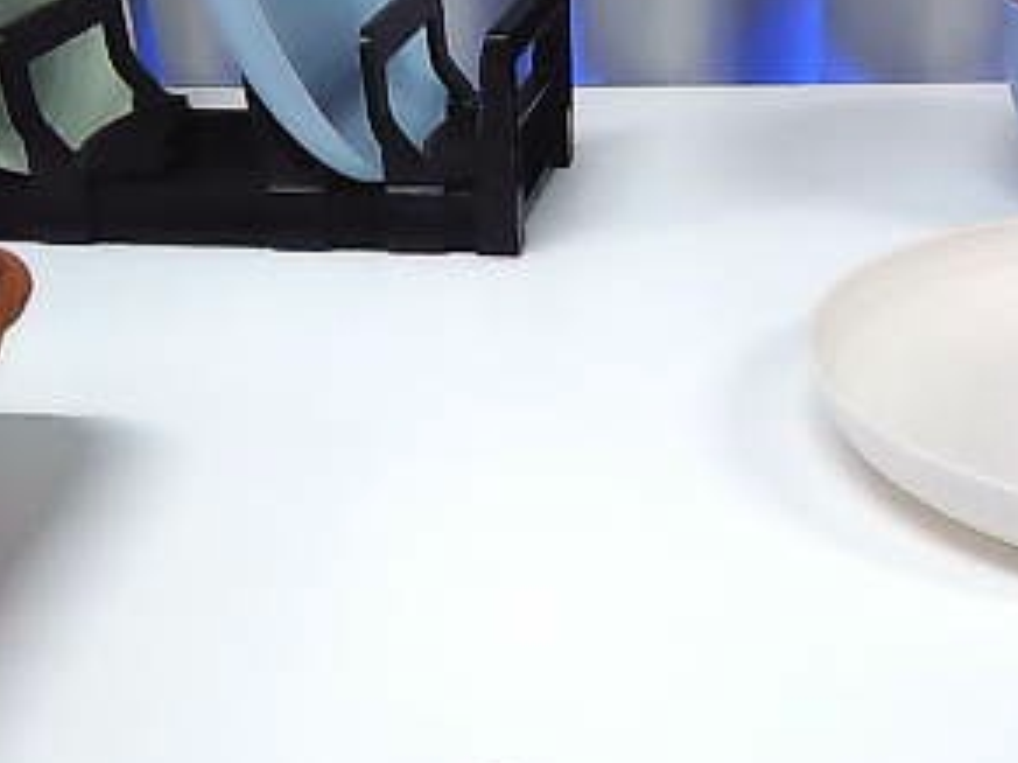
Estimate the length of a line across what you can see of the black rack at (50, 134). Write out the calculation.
Actual size ≈ 9.3 cm
Edge pixels: (49, 0), (52, 238)
Size in the image = √((52 - 49)² + (238 - 0)²) = 238 px
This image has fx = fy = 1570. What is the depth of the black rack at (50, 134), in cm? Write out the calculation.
Depth = focal length · actual size / size in the image = 1570 · 9.3 / 238 = 61.3 cm
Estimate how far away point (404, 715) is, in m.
0.340
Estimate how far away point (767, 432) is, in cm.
44.5
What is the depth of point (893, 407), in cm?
43.6
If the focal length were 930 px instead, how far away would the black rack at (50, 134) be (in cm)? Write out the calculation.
Depth = focal length · actual size / size in the image = 930 · 9.3 / 238 = 36.3 cm
